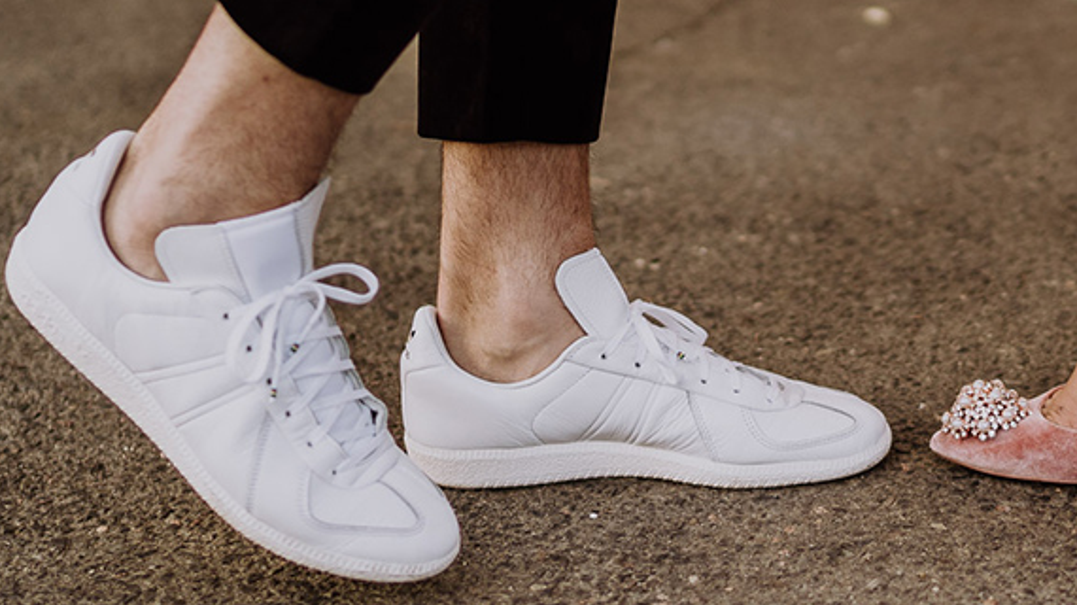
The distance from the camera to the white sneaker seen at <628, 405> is 1.3 m.
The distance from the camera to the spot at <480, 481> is 1.3 m.
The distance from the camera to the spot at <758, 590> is 1.2 m.
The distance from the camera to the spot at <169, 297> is 1.1 m.
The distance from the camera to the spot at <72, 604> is 1.2 m.
